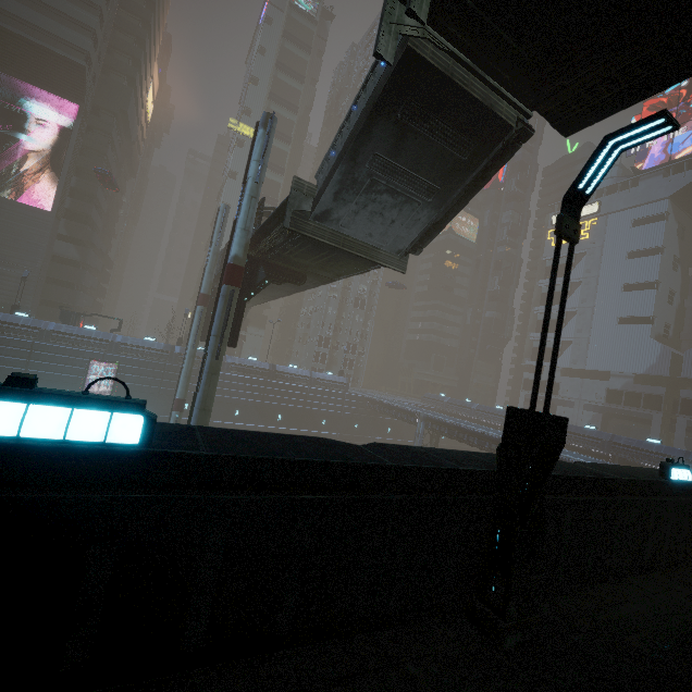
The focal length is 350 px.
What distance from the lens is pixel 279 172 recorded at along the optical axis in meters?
62.6

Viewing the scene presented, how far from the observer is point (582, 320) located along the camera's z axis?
219ft

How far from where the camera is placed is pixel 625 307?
61126mm

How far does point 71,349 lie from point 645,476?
45.3 meters

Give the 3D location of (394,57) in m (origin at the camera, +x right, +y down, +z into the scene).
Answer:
(1.28, -7.68, 9.24)

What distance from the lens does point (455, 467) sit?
510 centimetres

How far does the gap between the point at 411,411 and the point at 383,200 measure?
34269mm

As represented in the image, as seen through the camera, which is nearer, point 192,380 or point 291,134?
point 192,380

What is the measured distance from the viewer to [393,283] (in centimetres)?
5670

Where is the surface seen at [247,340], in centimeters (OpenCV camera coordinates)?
(-1807, -107, 6363)

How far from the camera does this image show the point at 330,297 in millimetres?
65159

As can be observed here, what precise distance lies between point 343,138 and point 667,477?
13171mm

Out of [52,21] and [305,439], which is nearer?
[305,439]

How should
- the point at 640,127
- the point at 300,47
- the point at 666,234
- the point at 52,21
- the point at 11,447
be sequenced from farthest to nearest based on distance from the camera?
the point at 300,47 → the point at 666,234 → the point at 52,21 → the point at 640,127 → the point at 11,447

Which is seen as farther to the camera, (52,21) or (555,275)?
(52,21)

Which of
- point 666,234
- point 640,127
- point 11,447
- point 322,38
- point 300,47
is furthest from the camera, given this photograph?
point 322,38

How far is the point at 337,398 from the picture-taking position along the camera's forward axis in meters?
50.8

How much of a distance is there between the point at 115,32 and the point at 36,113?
2031 cm

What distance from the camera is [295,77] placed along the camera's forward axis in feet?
208

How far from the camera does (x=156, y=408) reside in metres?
40.1

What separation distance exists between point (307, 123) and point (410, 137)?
68769mm

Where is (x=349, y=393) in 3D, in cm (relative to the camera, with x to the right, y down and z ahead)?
(52, 710, 5215)

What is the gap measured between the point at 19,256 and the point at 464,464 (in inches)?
2247
